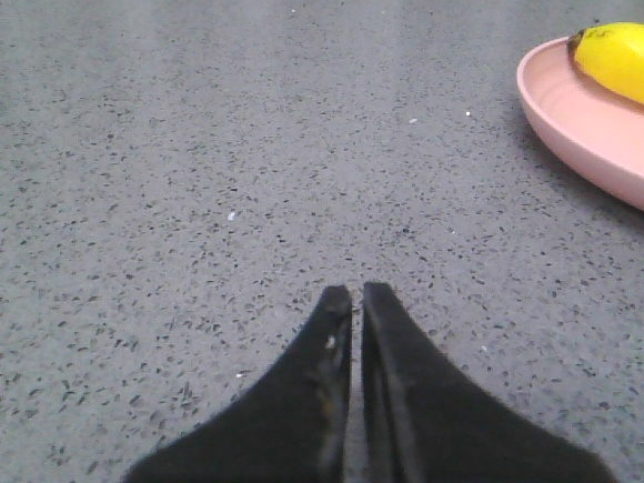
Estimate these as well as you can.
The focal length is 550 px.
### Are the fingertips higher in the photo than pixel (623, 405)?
Yes.

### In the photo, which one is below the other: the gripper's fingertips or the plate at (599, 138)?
In the photo, the gripper's fingertips are below the plate at (599, 138).

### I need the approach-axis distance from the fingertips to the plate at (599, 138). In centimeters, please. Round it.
About 17 centimeters.

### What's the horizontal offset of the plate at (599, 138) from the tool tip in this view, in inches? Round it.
Just about 5 inches to the right.

